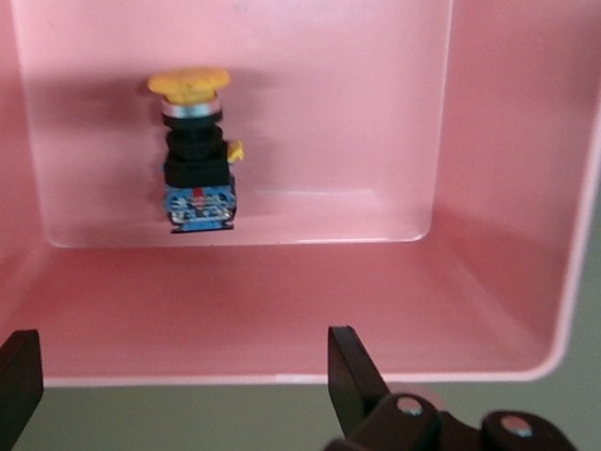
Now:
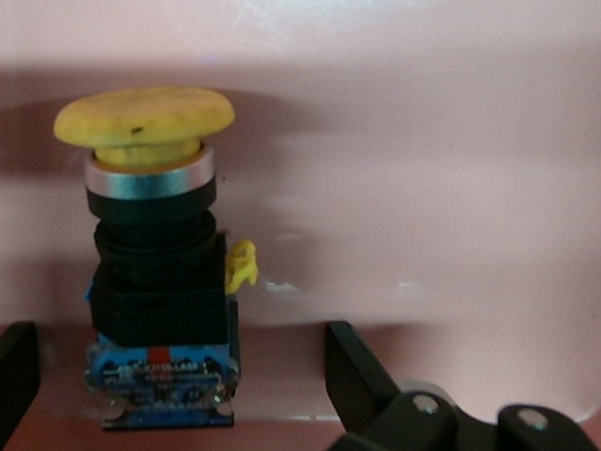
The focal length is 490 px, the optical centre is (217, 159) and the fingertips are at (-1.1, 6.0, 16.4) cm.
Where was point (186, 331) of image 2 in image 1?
[209, 180]
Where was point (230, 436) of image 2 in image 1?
[231, 240]
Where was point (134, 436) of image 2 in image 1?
[186, 236]
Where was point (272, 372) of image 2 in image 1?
[253, 211]
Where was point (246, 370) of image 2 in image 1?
[240, 208]
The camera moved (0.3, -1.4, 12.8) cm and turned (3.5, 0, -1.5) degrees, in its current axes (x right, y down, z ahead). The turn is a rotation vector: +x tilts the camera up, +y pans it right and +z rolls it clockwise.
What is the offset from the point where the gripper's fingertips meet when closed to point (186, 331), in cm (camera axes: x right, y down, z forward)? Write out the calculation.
Same point in image 1: (209, 180)
Lens distortion: small
Without the rotation = (209, 180) rotated by (-3.5, 0, 1.5) degrees = (208, 210)
Parallax in y = 210 - 331 = -121 px
Pixels from centre = 210 - 159 = 51 px
Depth = (focal length * move down - pixels from centre * move ahead) / parallax = (490 * (-1.4) - 51 * 12.8) / (-121) = (-686 - 652.8) / (-121) = -1338.8 / (-121) = 11.1 cm
Right of the camera = (x - centre x) * depth / focal length = (186 - 217) * 11.1 / 490 = -0.7 cm
Down from the camera = (y - centre y) * depth / focal length = (331 - 159) * 11.1 / 490 = 3.9 cm
Offset = (right, down, depth) - fingertips = (-0.7, 3.9, 11.1) - (-1.1, 6.0, 16.4) = (0.4, -2.1, -5.3) cm
Is that point where the fingertips would close? no
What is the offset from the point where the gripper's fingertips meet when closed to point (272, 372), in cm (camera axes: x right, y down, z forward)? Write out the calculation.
Same point in image 1: (253, 211)
Lens distortion: small
Without the rotation = (253, 211) rotated by (-3.5, 0, 1.5) degrees = (252, 242)
Parallax in y = 242 - 372 = -130 px
Pixels from centre = 242 - 159 = 83 px
Depth = (focal length * move down - pixels from centre * move ahead) / parallax = (490 * (-1.4) - 83 * 12.8) / (-130) = (-686 - 1062.4) / (-130) = -1748.4 / (-130) = 13.4 cm
Right of the camera = (x - centre x) * depth / focal length = (272 - 217) * 13.4 / 490 = 1.5 cm
Down from the camera = (y - centre y) * depth / focal length = (372 - 159) * 13.4 / 490 = 5.8 cm
Offset = (right, down, depth) - fingertips = (1.5, 5.8, 13.4) - (-1.1, 6.0, 16.4) = (2.6, -0.2, -3.0) cm
Is that point where the fingertips would close? maybe
